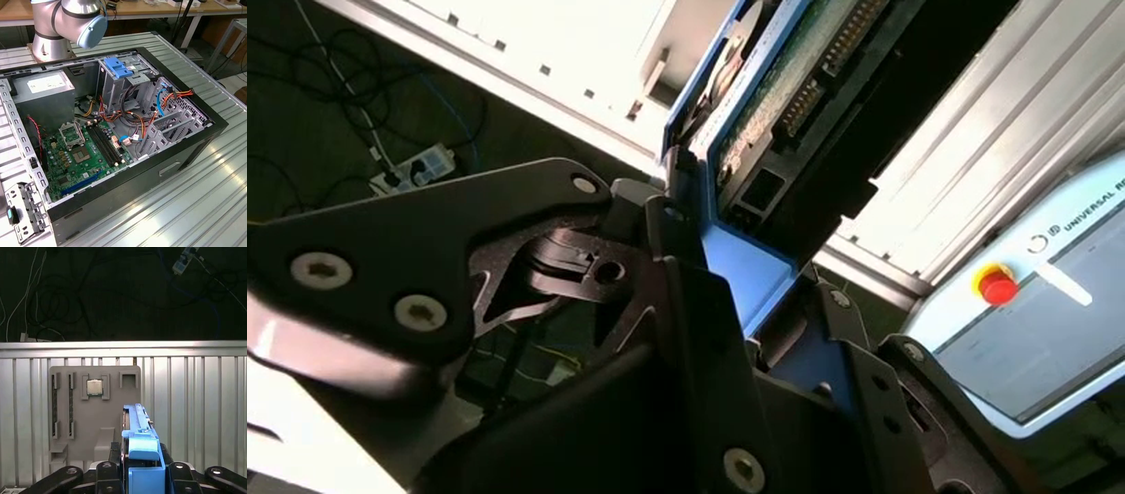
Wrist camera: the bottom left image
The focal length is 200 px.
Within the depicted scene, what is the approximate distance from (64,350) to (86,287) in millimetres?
980

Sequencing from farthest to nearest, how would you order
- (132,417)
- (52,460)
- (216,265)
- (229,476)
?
(216,265) > (52,460) > (132,417) > (229,476)

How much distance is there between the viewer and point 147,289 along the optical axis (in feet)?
4.298

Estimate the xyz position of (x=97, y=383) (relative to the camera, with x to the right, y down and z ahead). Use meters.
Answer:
(-0.056, 0.028, 0.453)

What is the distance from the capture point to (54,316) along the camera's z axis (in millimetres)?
1323

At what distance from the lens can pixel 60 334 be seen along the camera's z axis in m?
1.323

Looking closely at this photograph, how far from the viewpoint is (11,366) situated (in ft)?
1.555

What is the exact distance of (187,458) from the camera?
0.474 meters

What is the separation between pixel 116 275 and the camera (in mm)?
1310

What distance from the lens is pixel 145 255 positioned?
1301 mm

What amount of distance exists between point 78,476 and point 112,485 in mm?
21

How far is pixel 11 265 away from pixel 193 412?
4.798 ft

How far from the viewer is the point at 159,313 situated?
1314 millimetres

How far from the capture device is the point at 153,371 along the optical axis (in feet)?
1.558

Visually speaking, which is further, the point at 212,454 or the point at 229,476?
the point at 212,454

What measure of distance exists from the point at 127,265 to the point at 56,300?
506mm

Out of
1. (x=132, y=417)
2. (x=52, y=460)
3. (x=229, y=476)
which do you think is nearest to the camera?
(x=229, y=476)

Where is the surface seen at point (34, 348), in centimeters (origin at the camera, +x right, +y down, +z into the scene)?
(-20.5, -5.1, 47.4)

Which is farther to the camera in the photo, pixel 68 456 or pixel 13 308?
pixel 13 308

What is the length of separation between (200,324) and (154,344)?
97.3 centimetres

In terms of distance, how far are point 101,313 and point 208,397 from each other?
3.300ft

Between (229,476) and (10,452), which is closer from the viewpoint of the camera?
(229,476)

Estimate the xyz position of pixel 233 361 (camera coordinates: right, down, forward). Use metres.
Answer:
(0.262, -0.020, 0.475)
